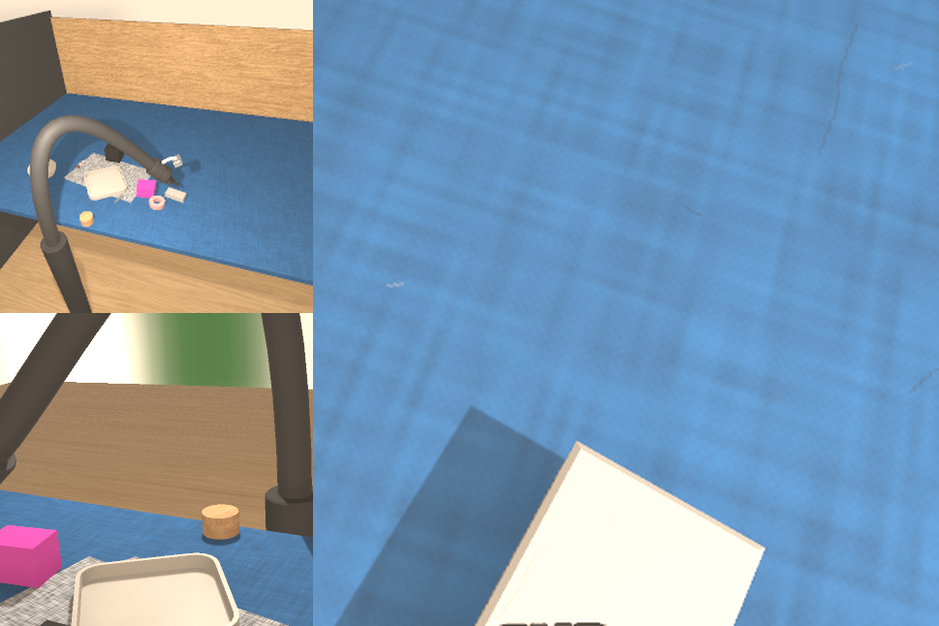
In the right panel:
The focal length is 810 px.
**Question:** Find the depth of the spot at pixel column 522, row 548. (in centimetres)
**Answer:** approx. 13.8 centimetres

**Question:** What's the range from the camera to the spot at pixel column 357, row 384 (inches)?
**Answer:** approx. 6.6 inches

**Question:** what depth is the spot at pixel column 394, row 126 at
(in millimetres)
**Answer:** approx. 197 millimetres

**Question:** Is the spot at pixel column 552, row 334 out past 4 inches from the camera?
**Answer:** yes

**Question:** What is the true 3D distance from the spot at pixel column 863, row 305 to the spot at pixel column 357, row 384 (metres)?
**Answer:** approx. 0.121 metres

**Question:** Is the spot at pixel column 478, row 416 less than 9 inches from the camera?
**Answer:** yes

